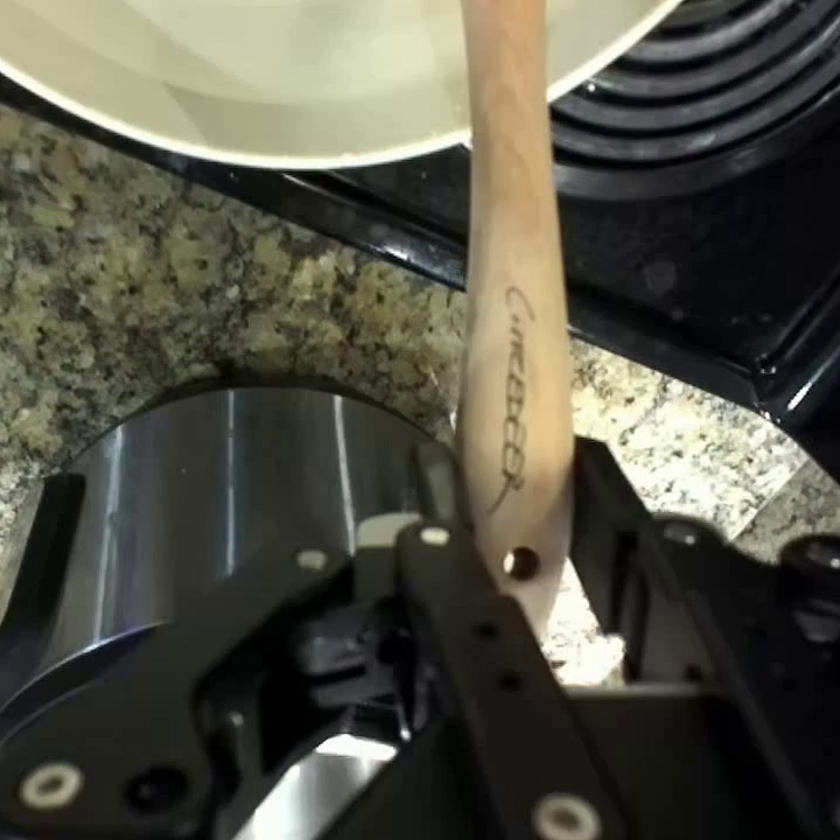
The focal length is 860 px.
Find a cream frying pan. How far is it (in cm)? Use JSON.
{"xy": [254, 83], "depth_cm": 26.9}
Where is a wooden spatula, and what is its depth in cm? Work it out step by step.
Location: (519, 371)
Edges: (468, 316), (566, 316)
Apparent size = 566 − 468 = 98 px
Actual size ≈ 1.9 cm
Depth = focal length × actual size ÷ apparent size = 860 × 1.9 ÷ 98 = 16.7 cm
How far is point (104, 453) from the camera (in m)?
0.387
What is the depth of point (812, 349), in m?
0.389
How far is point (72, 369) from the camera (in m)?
0.427
